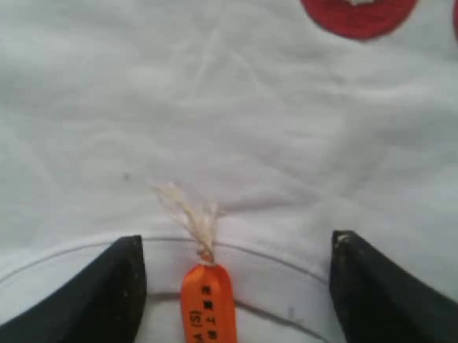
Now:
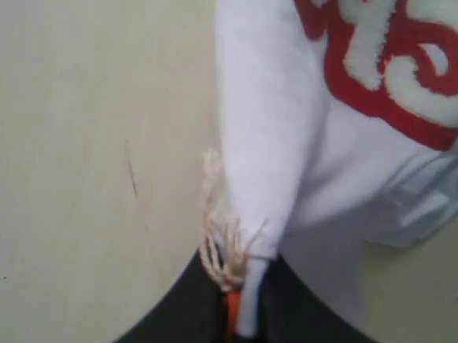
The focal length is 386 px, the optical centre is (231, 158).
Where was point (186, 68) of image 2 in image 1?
[232, 225]
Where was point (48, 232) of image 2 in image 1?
out of view
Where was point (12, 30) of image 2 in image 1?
out of view
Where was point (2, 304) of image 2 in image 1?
out of view
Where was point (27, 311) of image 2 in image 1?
out of view
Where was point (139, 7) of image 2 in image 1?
[52, 83]
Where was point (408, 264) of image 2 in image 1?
out of view
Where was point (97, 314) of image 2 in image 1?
out of view
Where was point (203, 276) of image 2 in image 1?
on the gripper
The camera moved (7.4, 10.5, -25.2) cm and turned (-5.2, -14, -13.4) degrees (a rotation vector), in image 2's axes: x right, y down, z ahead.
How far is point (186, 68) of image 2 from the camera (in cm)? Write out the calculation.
Match in image 1: (232, 225)
Lens distortion: small
With the camera's turn undone = (232, 225) rotated by (5.2, 14, 13.4) degrees = (315, 200)
Parallax in y = 200 - 68 = 132 px
Pixels from centre = 200 - 158 = 42 px
Depth = (focal length * move down - pixels from centre * move ahead) / parallax = (386 * 10.5 - 42 * (-25.2)) / 132 = (4053 - (-1058.4)) / 132 = 5111.4 / 132 = 38.7 cm
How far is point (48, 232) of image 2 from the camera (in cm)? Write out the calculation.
Match in image 1: out of view, so can't triangulate
Depth: about 47.2 cm
